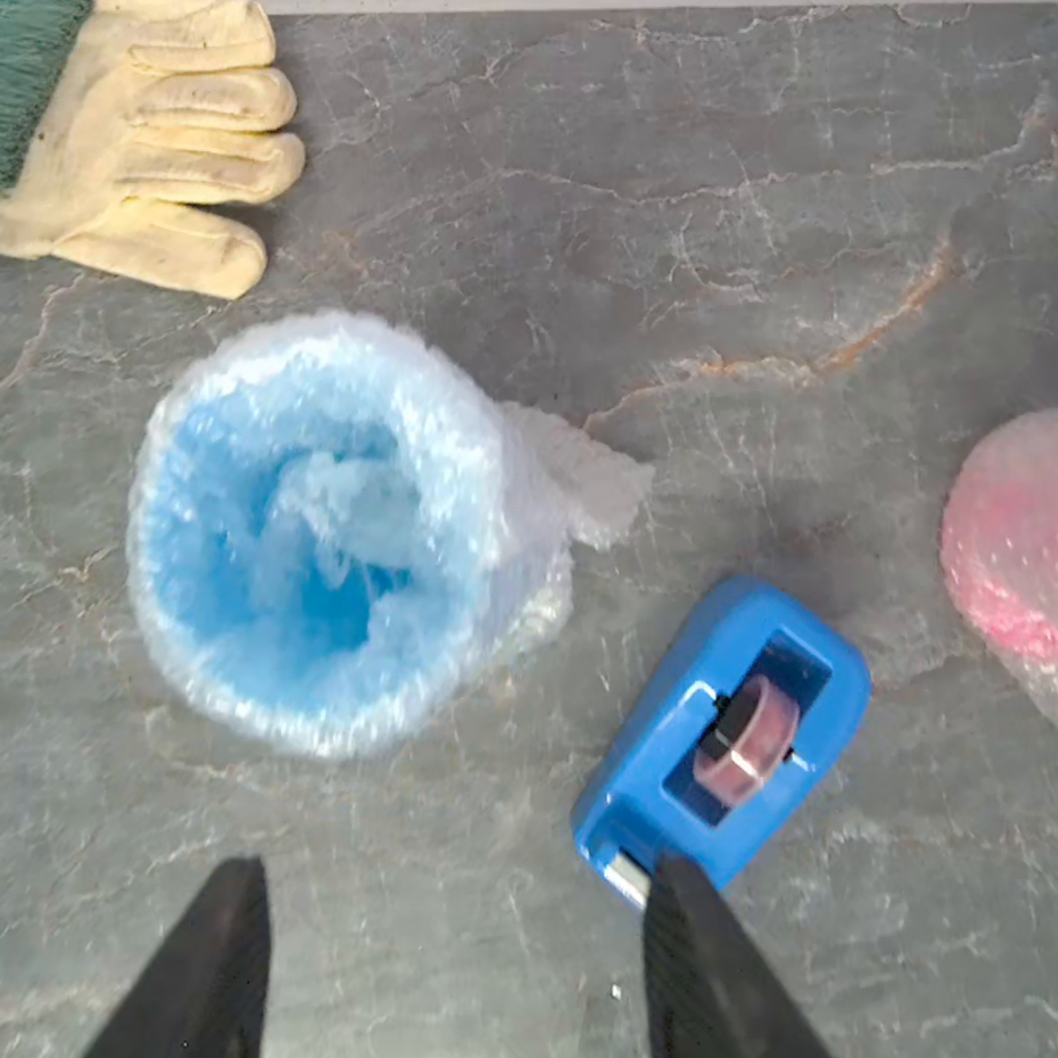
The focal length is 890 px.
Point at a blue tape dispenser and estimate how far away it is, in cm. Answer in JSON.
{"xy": [745, 721], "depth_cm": 29.7}
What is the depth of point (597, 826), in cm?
32.2
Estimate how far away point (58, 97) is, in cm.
43.0
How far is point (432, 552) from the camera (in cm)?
21.6
